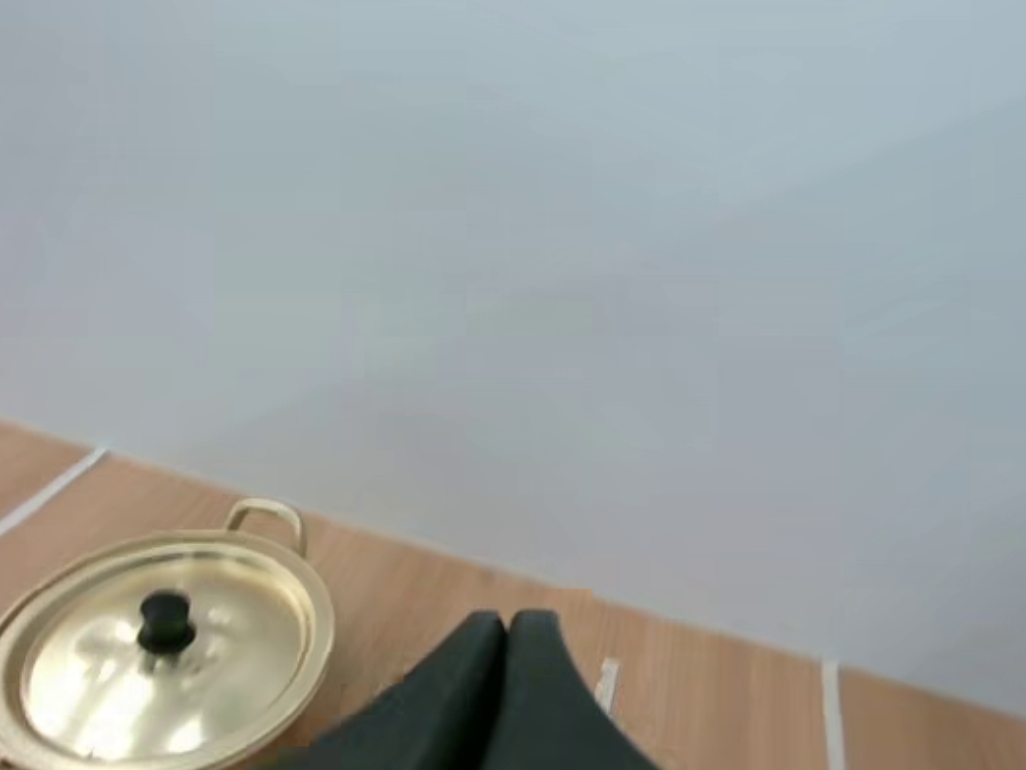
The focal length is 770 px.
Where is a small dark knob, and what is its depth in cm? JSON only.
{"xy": [166, 633], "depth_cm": 39.8}
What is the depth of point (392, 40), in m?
0.422
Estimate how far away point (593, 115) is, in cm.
42.1
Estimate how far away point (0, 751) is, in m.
0.343
